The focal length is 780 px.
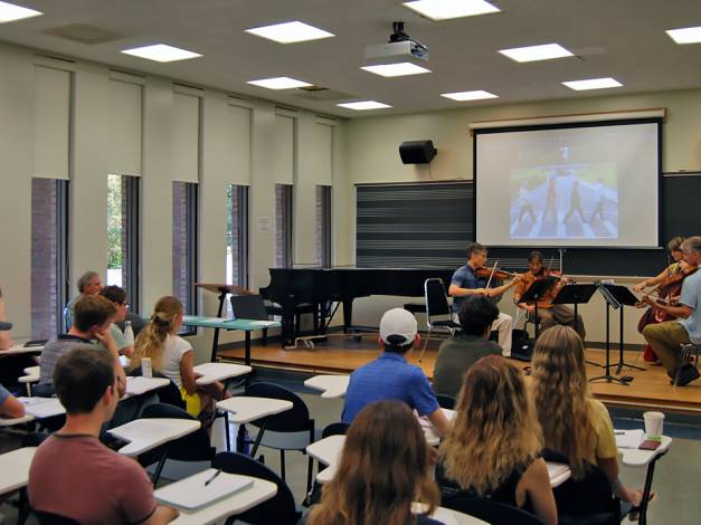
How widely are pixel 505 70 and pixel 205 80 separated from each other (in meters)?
3.48

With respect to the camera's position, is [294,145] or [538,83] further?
[294,145]

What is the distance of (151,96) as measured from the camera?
8857 mm

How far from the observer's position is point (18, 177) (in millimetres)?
7526

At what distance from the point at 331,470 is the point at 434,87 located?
7.45 metres

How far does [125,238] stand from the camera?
29.0 feet

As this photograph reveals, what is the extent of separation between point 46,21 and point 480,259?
501 cm

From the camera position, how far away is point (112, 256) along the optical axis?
8672mm

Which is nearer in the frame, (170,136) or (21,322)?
(21,322)

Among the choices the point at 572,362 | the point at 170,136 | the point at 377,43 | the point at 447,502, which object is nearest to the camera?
the point at 447,502

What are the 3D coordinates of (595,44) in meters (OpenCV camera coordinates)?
(2.30, -2.05, 7.34)

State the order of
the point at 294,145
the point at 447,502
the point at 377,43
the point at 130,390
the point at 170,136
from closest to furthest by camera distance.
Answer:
the point at 447,502 → the point at 130,390 → the point at 377,43 → the point at 170,136 → the point at 294,145

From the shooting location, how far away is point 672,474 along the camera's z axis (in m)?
5.38

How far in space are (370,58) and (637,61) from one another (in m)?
3.25

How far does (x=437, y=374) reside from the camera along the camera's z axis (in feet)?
14.2

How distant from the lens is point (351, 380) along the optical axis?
11.5 ft

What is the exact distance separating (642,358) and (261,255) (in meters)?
4.94

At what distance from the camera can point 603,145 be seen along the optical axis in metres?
10.1

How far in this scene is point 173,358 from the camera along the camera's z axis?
4.68 meters

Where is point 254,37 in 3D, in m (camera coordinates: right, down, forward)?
(-0.88, -2.06, 7.11)

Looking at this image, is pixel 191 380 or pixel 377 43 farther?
pixel 377 43

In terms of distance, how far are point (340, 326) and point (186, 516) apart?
9439 mm

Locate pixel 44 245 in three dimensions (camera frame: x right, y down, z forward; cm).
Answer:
(-313, -18, 791)
